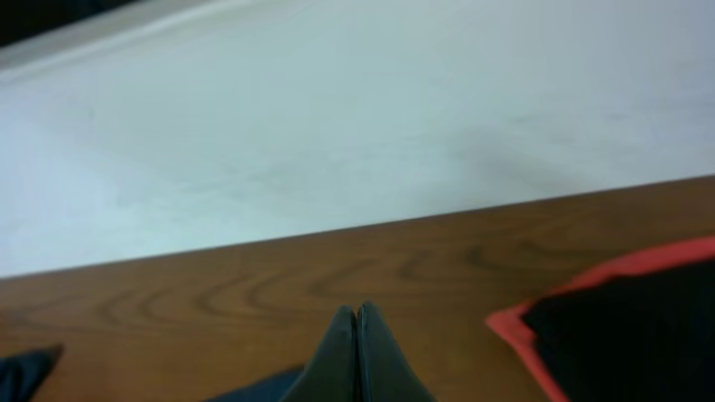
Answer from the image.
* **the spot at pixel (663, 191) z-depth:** 18.6 inches.
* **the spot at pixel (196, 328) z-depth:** 21.4 inches.
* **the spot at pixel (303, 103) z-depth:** 16.7 inches.
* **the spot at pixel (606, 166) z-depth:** 18.5 inches.
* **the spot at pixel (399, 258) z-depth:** 20.6 inches.
